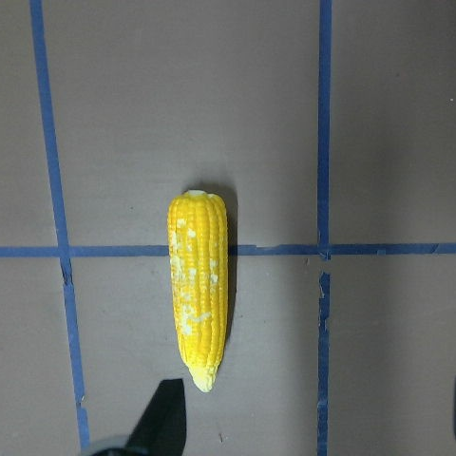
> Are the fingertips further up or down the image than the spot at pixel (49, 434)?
The fingertips are further up in the image.
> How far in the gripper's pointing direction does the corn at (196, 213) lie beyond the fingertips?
Still 17.6 cm.
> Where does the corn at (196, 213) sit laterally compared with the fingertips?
From here, 7.7 cm left.
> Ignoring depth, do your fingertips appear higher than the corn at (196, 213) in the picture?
No.
